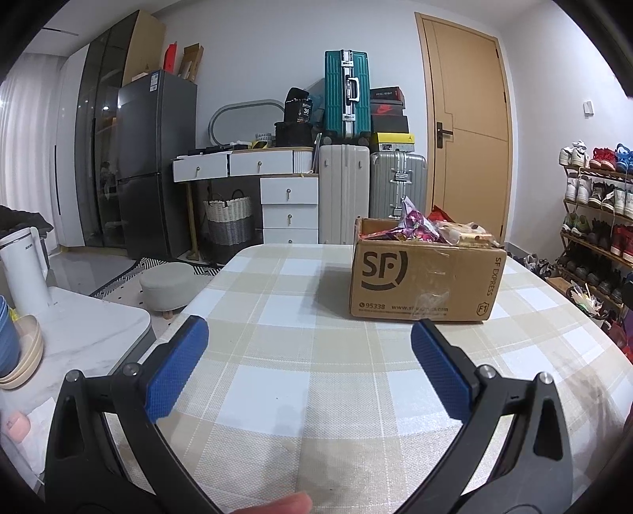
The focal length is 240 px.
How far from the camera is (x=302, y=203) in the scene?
1.505 meters

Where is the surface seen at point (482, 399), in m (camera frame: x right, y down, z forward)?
(0.046, 0.040, 0.046)

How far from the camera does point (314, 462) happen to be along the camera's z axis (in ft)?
0.351

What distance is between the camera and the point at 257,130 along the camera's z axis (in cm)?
185.1

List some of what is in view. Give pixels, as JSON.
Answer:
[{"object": "brown SF Express cardboard box", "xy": [425, 279]}, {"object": "kettle", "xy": [24, 273]}, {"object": "checked tablecloth", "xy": [301, 348]}, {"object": "white side table", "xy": [79, 336]}, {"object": "shoe rack", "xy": [597, 222]}]

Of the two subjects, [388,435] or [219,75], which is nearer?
[388,435]

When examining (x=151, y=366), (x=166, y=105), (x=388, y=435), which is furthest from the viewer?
(x=166, y=105)

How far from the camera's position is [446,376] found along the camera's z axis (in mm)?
66

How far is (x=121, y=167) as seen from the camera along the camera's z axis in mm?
1657

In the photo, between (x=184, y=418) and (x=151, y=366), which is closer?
(x=151, y=366)

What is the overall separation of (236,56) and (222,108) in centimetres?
59.2

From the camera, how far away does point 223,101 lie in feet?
6.013

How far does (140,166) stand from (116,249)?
3.412ft

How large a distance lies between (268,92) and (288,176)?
989 mm

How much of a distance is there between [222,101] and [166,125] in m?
0.657

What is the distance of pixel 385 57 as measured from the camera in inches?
60.70

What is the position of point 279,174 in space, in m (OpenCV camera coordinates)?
(-0.217, -0.506, 1.479)

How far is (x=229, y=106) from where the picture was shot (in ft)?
5.968
